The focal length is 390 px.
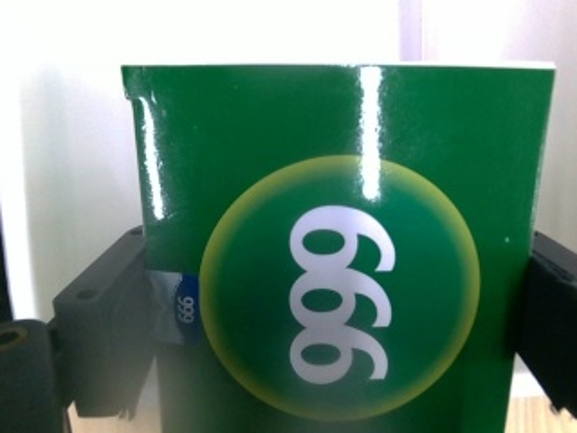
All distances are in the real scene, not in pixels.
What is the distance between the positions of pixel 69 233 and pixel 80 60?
0.105m

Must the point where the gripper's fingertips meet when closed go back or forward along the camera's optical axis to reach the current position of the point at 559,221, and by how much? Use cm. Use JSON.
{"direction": "forward", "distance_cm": 12.7}

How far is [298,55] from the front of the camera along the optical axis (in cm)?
22.9

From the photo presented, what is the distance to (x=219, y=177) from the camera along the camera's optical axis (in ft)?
0.236

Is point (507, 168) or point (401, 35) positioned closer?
point (507, 168)

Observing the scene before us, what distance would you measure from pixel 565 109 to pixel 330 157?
230 mm

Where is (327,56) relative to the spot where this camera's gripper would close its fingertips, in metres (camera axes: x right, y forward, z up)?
(0.013, 0.117, 0.100)

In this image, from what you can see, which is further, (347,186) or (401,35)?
(401,35)

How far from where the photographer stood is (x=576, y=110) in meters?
0.229

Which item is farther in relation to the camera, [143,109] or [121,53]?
[121,53]

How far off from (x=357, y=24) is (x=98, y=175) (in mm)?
180

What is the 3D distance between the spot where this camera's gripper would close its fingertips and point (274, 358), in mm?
42

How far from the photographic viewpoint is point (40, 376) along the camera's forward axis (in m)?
0.055

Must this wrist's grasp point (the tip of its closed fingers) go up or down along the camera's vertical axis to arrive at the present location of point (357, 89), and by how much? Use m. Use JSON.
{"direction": "up", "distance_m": 0.028}

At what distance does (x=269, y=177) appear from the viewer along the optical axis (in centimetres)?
7.1

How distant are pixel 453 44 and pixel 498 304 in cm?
19.9

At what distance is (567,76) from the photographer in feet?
0.745

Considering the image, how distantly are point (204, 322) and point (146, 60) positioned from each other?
20.2 centimetres

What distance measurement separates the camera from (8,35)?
23.0cm

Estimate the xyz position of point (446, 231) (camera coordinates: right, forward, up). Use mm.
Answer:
(29, 72, -3)

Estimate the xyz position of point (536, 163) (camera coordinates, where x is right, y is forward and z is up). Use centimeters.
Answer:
(4.5, 7.0, 1.0)

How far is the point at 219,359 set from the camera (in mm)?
80

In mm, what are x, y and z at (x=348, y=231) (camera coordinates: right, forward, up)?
(11, 72, -3)

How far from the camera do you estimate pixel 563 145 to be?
0.763 ft
